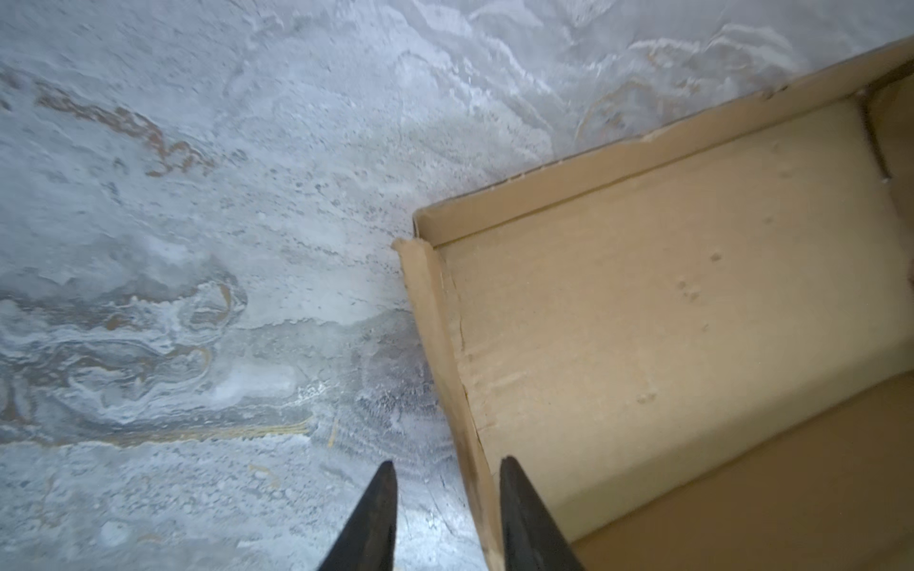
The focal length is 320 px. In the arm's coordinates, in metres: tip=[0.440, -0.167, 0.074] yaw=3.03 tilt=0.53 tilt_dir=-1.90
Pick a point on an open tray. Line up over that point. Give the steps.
Open tray: at (668, 296)
Spot straight below the gripper: (428, 414)
Error right in the picture ≈ 0.126 m
Error up in the picture ≈ 0.053 m
Picture right, in the arm's axes = (cos(yaw), sin(yaw)) = (cos(3.03), sin(3.03)) = (-0.994, 0.111)
Picture up, in the arm's axes = (-sin(yaw), cos(yaw)) = (-0.111, -0.994)
Move = error right × picture right + error up × picture up = 0.126 × (-0.994, 0.111) + 0.053 × (-0.111, -0.994) = (-0.131, -0.039) m
Target = tip + move = (0.440, -0.167) + (-0.131, -0.039) = (0.309, -0.206) m
Length of the move = √((-0.131)² + (-0.039)²) = 0.137 m
Lined up to begin with (within 0.02 m)? 0.137 ≥ 0.02, so no
